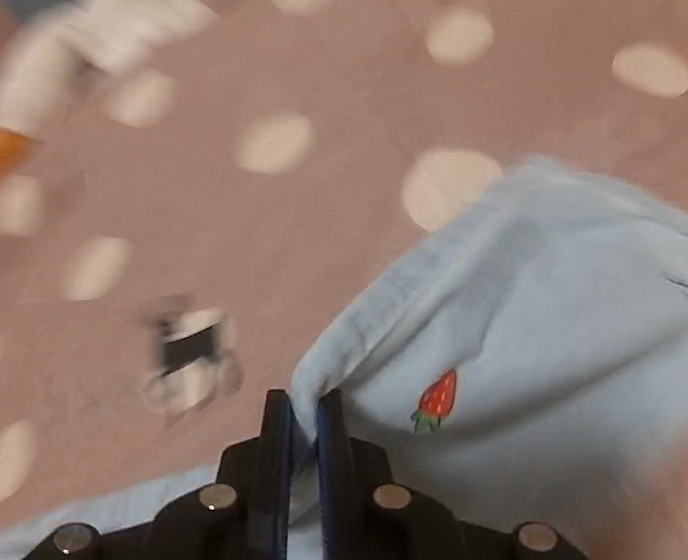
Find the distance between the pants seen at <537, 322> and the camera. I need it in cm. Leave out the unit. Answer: 14.1
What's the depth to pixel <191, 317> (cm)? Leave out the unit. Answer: 31.6
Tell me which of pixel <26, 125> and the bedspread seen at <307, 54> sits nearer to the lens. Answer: bedspread seen at <307, 54>
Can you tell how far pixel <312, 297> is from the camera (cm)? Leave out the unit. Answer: 28.4
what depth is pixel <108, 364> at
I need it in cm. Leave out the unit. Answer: 32.0
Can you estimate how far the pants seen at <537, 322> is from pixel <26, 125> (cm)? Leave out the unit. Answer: 75.0
